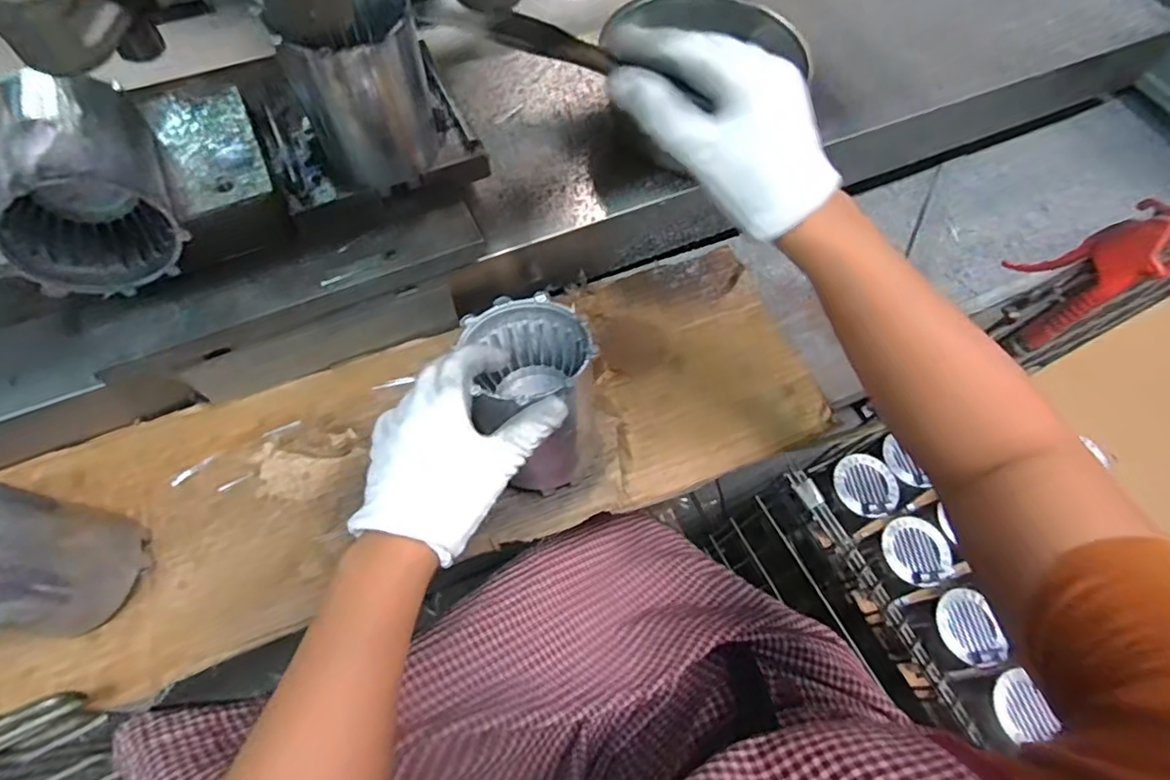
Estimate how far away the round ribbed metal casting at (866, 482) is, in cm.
80.0
